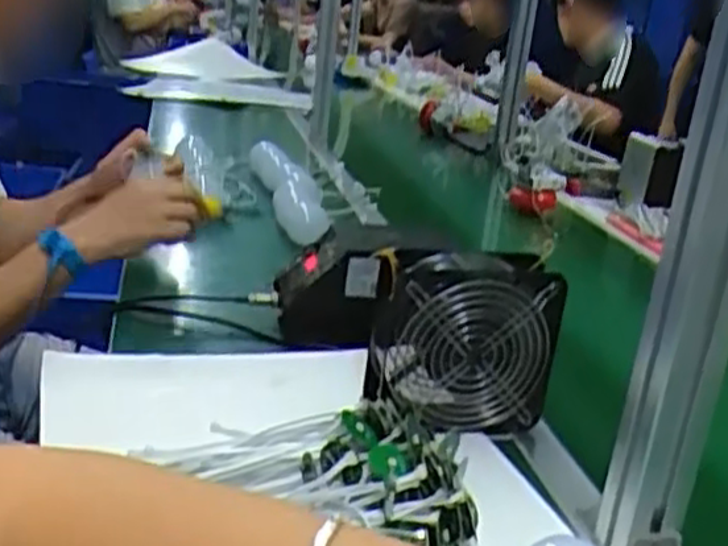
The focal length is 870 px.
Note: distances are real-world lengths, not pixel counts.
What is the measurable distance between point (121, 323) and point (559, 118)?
5.142 feet

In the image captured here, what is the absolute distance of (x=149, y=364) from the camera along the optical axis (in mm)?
759

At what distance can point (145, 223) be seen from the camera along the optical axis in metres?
0.91

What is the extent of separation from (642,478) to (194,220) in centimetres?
53.1

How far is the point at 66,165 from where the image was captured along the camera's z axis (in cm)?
229.9

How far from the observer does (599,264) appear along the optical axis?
7.198ft

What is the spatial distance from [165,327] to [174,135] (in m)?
1.23

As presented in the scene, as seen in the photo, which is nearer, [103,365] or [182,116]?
[103,365]

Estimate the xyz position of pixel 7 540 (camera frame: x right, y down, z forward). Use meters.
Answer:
(-0.108, 0.081, 0.267)

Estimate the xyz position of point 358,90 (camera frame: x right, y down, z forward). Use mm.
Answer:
(-13, -397, 1904)

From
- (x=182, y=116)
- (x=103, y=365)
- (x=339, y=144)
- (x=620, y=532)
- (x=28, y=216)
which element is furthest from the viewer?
(x=339, y=144)

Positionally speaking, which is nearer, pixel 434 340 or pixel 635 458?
pixel 635 458

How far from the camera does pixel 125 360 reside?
75.1cm

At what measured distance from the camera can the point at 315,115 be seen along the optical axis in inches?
82.00

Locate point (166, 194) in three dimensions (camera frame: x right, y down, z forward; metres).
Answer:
(-0.217, -0.086, 0.967)

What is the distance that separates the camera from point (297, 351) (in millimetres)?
831

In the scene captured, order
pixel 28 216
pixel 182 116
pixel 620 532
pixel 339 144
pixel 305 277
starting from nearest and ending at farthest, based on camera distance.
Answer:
pixel 620 532 → pixel 305 277 → pixel 28 216 → pixel 182 116 → pixel 339 144

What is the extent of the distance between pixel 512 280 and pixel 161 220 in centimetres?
38.7

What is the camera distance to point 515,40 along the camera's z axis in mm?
2573

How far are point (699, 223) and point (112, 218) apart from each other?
586 mm

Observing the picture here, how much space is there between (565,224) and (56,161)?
1279 mm

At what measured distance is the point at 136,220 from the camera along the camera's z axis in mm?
896

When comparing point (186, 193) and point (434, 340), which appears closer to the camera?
point (434, 340)
